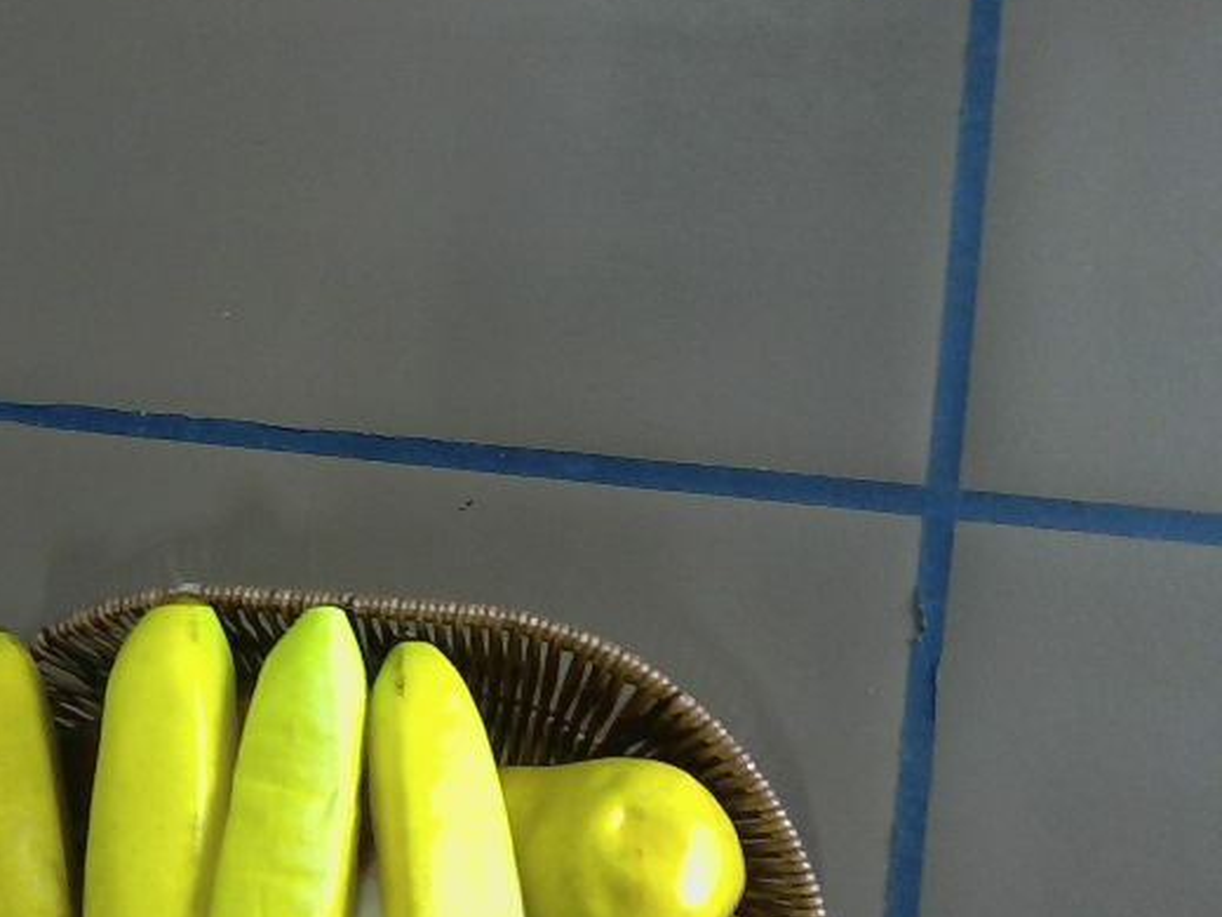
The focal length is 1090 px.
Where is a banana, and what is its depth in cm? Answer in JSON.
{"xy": [158, 807], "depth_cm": 30.4}
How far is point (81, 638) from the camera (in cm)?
37.0
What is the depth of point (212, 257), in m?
0.414
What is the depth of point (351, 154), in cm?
40.6
